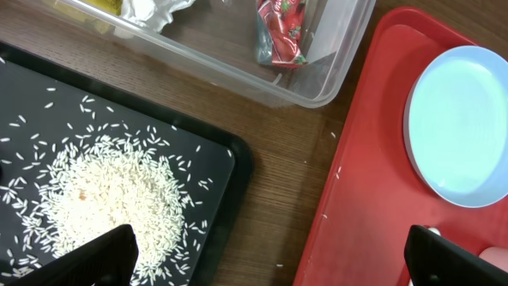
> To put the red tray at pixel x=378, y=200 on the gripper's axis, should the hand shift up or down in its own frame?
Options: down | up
down
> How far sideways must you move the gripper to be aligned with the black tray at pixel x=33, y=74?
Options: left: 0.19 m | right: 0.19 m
left: 0.19 m
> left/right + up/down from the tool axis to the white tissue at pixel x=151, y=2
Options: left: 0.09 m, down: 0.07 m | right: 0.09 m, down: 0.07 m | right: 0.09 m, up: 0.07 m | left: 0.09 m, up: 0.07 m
left: 0.09 m, up: 0.07 m
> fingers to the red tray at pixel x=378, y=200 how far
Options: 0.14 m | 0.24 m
0.24 m
